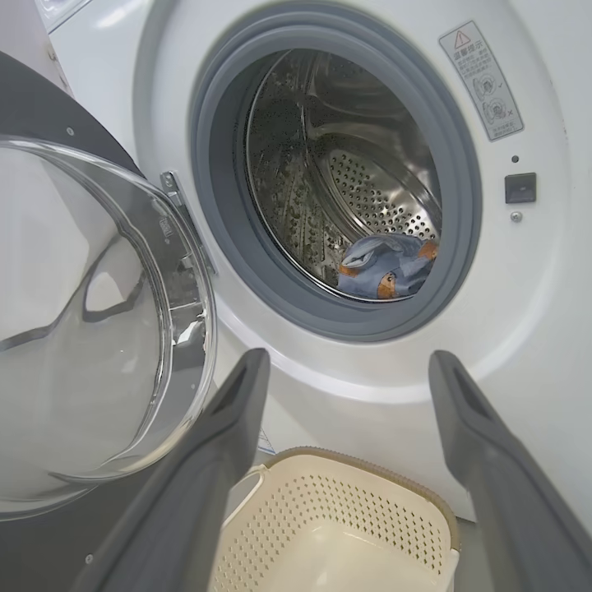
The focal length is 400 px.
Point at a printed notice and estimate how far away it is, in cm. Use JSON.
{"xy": [463, 43], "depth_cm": 26.8}
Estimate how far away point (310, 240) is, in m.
0.694
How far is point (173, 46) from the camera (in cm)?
37.8
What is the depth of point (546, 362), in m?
0.344
